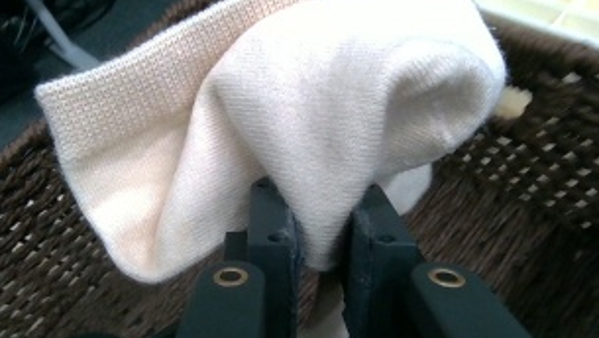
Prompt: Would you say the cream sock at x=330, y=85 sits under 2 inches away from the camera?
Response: nope

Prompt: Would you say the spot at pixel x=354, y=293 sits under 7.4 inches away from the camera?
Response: yep

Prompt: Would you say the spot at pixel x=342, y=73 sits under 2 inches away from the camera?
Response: nope

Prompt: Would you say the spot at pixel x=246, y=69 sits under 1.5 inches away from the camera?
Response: nope

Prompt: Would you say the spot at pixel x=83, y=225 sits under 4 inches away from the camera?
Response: nope

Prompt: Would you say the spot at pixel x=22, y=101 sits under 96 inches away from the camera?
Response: yep

